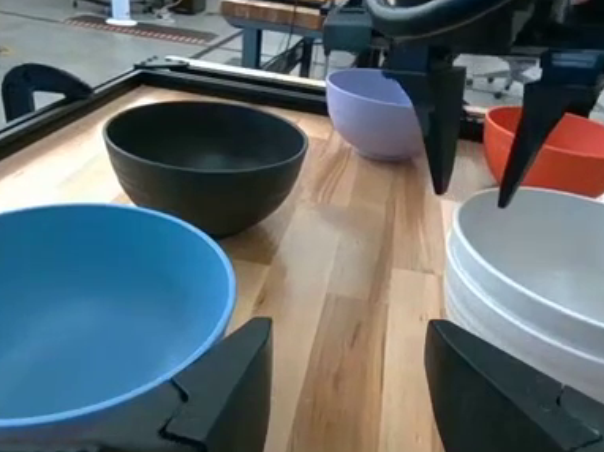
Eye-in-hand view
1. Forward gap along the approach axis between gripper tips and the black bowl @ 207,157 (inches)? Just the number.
13.6
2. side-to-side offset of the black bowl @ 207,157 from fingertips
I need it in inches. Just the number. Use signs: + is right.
-4.0
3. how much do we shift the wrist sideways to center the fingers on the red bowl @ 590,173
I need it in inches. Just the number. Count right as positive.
+9.5
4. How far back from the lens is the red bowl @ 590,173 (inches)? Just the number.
18.1
